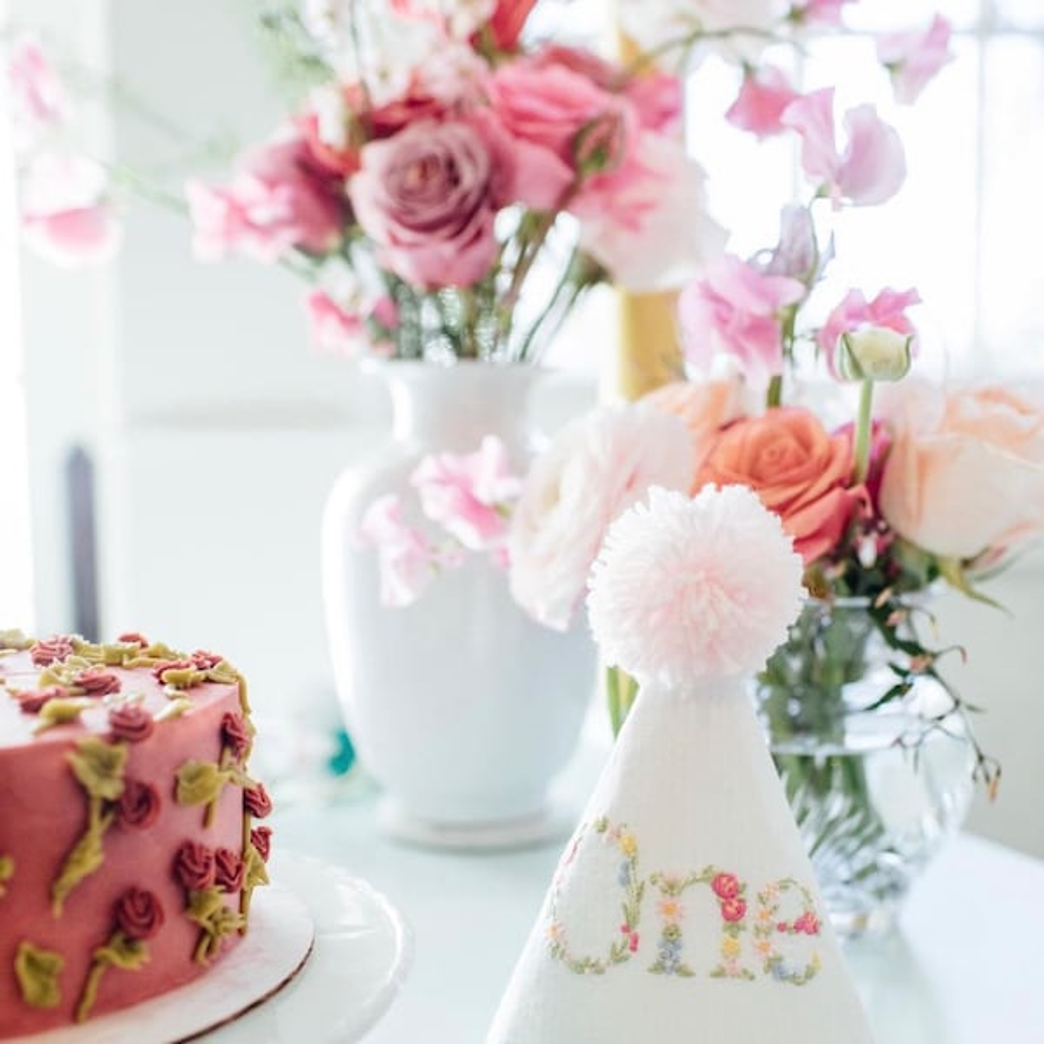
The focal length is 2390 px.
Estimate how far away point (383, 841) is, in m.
1.170
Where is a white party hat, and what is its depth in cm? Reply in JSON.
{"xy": [686, 811], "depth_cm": 79.6}
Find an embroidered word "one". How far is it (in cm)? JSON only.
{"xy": [675, 914], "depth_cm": 79.1}
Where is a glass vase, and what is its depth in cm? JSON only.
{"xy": [862, 762], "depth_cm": 100.1}
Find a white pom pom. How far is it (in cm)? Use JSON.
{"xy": [695, 587], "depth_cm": 79.5}
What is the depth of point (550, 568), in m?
0.953
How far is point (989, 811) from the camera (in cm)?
154.1
